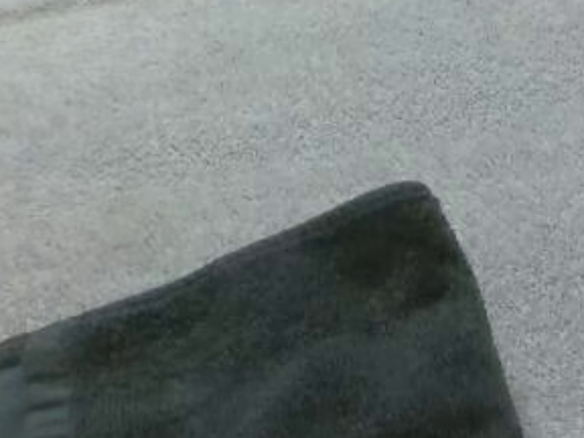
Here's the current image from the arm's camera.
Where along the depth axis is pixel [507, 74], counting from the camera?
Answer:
425 mm
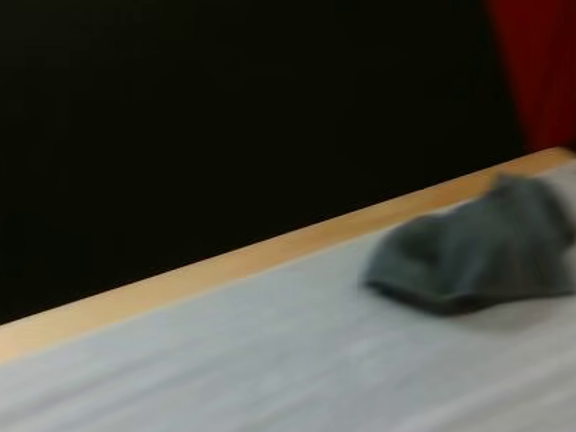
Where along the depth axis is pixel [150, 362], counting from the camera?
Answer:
723 mm
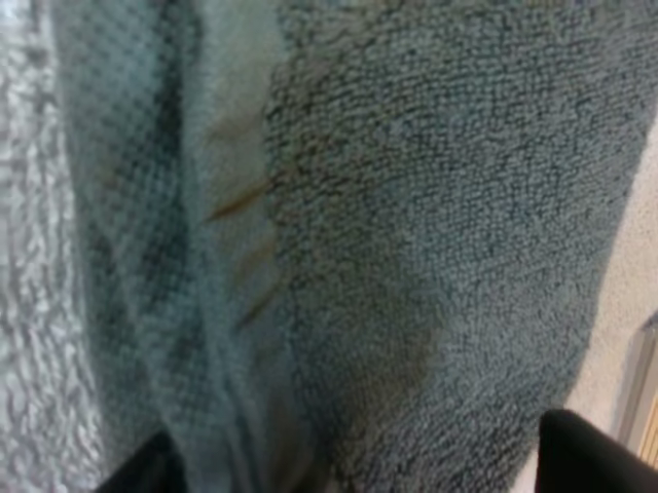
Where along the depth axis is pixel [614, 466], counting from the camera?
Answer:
78 mm
